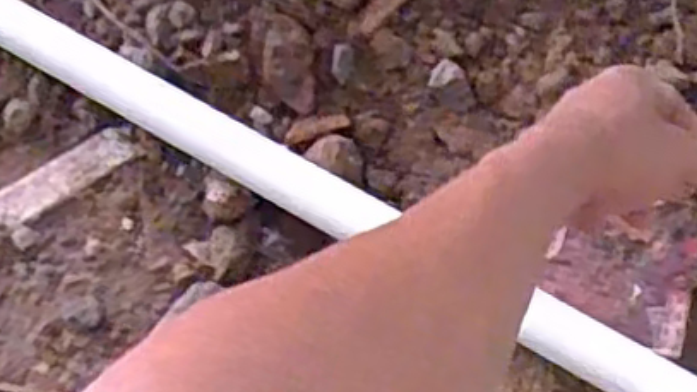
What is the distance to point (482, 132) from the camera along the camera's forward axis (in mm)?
615

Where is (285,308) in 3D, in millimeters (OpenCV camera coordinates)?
(-14, 27, 241)

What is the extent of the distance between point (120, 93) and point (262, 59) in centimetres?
9.3

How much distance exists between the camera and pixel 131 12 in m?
0.678

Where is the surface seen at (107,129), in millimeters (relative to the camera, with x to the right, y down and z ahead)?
(-151, -42, 675)

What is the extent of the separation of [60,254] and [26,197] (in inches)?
1.70

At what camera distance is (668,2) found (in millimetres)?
599

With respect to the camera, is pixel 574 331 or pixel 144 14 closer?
pixel 574 331

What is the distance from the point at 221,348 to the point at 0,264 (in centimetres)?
46.8

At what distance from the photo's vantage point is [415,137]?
0.621 meters

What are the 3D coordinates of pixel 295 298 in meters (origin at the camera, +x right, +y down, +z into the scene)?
(-0.012, 0.024, 0.244)

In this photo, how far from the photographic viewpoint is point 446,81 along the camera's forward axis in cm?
62.5

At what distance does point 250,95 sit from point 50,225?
0.485ft

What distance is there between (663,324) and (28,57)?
436 millimetres

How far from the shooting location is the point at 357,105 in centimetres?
64.1

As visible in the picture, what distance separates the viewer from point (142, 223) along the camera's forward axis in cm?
65.9

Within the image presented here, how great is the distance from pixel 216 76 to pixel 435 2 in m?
0.146

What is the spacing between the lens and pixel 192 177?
0.653 metres

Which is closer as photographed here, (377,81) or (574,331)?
(574,331)

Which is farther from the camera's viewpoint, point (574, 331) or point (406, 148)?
point (406, 148)

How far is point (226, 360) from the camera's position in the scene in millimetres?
224
